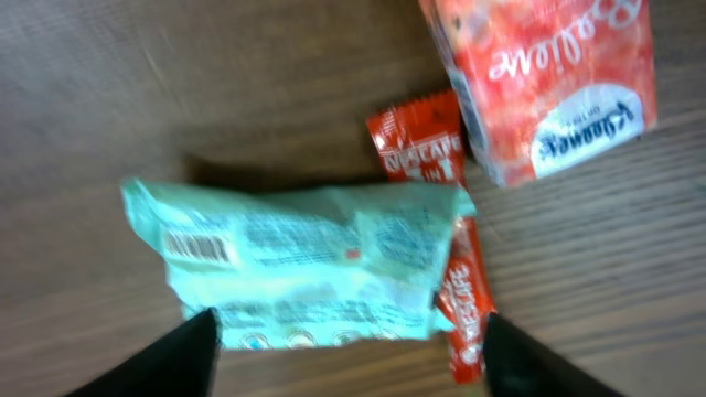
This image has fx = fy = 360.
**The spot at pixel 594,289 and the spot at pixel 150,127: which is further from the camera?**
spot at pixel 594,289

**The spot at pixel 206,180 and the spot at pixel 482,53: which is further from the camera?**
spot at pixel 206,180

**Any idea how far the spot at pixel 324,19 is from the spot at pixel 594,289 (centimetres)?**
18.5

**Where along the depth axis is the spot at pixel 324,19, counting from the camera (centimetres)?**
12.2

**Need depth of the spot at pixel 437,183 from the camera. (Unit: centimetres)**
14.0

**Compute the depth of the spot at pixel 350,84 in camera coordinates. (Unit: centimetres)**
13.2

